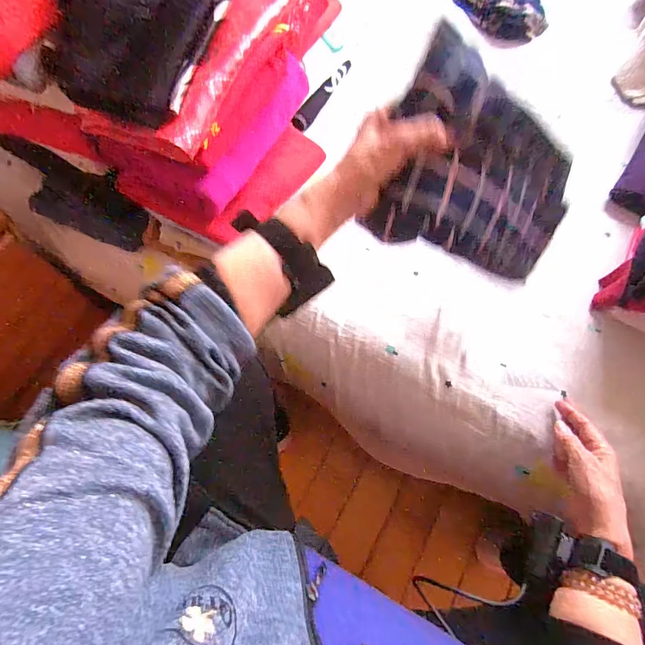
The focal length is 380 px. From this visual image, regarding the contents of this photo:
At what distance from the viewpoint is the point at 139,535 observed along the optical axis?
0.198m

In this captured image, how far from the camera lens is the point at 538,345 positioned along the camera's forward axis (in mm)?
574

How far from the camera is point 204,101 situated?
1.492ft

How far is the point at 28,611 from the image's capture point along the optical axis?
0.470 ft

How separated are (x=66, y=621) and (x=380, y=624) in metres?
0.232

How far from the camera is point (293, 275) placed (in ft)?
1.138

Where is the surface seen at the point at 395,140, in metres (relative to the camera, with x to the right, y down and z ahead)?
(0.063, -0.157, 0.330)

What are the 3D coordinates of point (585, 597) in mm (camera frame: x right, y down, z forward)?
(260, 272, 379)

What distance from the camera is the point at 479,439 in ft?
1.809

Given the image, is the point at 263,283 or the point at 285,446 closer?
the point at 263,283

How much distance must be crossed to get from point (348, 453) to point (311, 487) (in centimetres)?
11.3

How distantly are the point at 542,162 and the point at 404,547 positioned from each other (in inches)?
30.21

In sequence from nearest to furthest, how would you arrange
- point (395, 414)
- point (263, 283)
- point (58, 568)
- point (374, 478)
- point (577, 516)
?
1. point (58, 568)
2. point (263, 283)
3. point (577, 516)
4. point (395, 414)
5. point (374, 478)

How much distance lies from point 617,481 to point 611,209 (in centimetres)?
49.7

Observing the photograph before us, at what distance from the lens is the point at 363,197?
0.347m

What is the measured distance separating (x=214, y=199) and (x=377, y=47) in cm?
59.3

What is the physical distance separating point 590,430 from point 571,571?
16.7 cm

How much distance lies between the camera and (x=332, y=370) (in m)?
0.595

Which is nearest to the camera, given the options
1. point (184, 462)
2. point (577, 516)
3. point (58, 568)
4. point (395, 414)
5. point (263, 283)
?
point (58, 568)

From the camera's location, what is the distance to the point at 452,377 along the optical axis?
553mm

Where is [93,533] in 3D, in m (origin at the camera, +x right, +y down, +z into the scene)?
(-0.106, 0.098, 0.177)

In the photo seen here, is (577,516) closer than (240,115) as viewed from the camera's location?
Yes

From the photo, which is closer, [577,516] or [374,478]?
[577,516]
